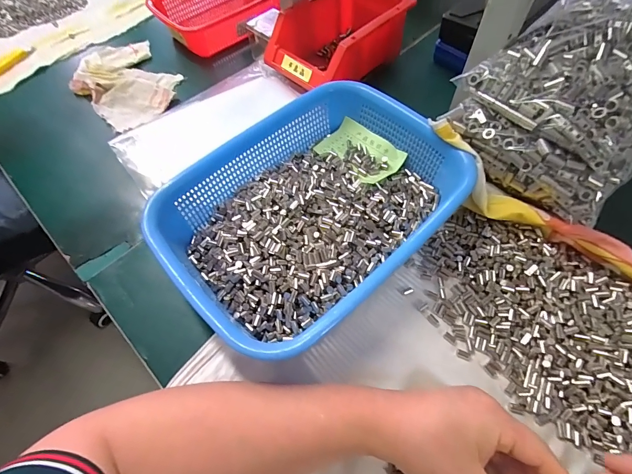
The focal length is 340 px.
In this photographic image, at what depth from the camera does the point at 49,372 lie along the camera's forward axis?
1143mm

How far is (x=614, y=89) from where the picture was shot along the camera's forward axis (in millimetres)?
280

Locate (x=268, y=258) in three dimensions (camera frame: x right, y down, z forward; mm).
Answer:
(-45, 20, 317)

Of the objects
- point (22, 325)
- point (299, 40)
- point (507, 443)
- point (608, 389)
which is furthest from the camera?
point (22, 325)

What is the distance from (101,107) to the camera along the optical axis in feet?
1.604

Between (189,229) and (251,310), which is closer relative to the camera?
(251,310)

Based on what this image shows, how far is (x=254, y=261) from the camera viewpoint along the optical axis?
312mm

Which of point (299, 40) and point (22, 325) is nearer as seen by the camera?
point (299, 40)

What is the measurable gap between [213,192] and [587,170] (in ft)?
1.128

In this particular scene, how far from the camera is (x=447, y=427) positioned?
0.216m

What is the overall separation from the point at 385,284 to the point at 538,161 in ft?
0.575

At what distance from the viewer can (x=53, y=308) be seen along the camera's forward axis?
1.147m

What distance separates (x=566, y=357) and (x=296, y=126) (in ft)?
1.128

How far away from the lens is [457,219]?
374 mm

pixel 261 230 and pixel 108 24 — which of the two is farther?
pixel 108 24

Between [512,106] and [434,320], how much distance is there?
206mm

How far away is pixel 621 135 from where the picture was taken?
27.6 centimetres

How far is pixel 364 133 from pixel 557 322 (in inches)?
10.94

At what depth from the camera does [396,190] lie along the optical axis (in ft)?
1.224

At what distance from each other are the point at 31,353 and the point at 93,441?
122.0 centimetres

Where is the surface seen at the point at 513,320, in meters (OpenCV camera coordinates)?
(0.184, 0.078, 0.312)

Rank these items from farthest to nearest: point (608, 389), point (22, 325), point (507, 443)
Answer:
1. point (22, 325)
2. point (608, 389)
3. point (507, 443)

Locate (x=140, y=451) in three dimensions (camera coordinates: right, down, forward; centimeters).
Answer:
(-11.4, 13.9, 21.8)
